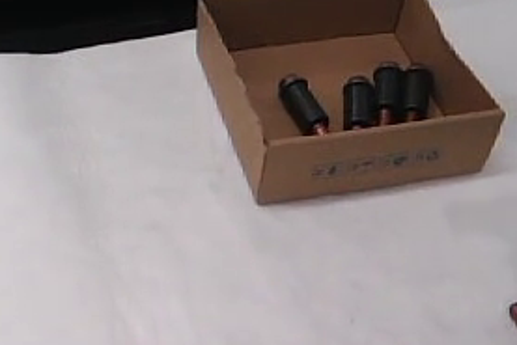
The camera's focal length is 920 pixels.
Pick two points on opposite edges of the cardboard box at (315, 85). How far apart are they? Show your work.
Actual size ≈ 16.0 cm
Opposite edges: (218, 99), (465, 65)
Size in pixels = √((465 - 218)² + (99 - 65)²) = 249 px
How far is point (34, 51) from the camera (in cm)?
67.8
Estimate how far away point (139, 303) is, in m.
0.520
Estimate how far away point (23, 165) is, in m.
0.581
